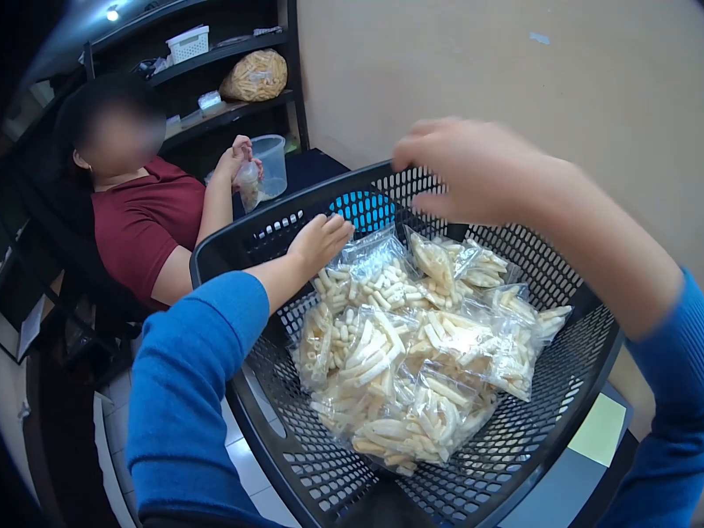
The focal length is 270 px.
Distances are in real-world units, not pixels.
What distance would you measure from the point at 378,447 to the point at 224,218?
47.3 cm

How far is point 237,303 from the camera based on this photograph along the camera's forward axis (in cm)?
20.2

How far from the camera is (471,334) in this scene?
34.3cm

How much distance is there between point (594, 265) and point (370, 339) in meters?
0.323

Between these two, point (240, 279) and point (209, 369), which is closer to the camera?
point (209, 369)

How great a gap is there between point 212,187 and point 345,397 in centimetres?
44.6

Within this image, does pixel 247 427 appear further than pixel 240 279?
No

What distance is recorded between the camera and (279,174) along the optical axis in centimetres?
100.7

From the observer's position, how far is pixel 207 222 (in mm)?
460

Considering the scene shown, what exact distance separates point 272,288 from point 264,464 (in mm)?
160

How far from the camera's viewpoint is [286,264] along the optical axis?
291 millimetres

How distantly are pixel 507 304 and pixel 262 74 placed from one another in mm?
1177

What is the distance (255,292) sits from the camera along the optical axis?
0.230m

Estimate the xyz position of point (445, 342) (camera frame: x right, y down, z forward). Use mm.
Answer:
(127, 108, 348)

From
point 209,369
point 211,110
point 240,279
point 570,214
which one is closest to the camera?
point 570,214

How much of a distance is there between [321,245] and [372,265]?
133 mm

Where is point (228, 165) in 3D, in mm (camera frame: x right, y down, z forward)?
(-252, -198, 481)

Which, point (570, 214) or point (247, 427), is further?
point (247, 427)

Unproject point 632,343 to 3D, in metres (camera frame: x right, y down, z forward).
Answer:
(0.167, 0.047, 0.091)

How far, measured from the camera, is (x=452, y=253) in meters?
0.502

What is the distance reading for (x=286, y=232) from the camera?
0.392m

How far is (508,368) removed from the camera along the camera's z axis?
0.297 meters

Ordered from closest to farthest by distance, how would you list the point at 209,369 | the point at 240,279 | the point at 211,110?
the point at 209,369
the point at 240,279
the point at 211,110
